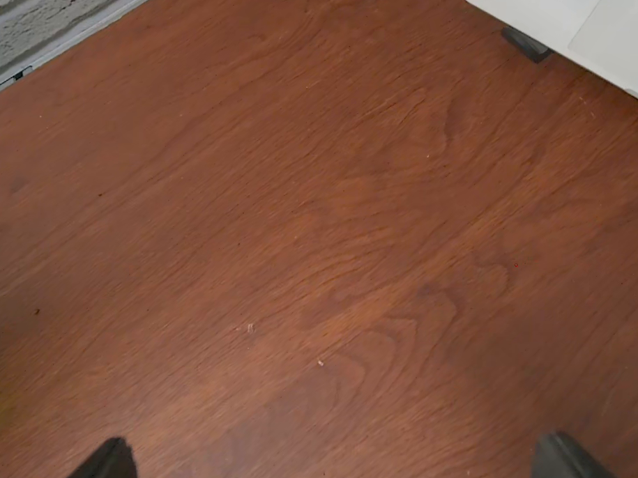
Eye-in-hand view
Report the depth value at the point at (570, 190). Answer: 26.4 cm
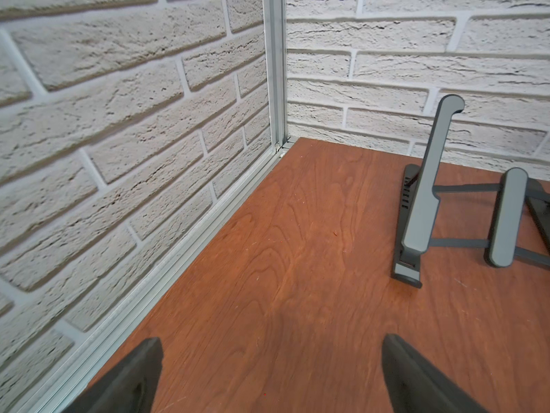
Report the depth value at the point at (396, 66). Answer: 43.0 cm
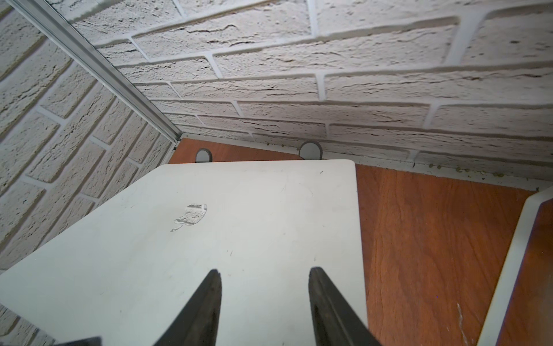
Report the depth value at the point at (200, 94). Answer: 40.7 cm
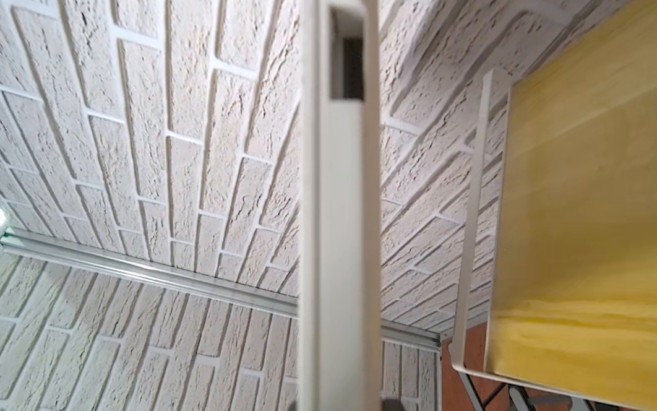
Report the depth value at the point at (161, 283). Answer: 95.7 cm
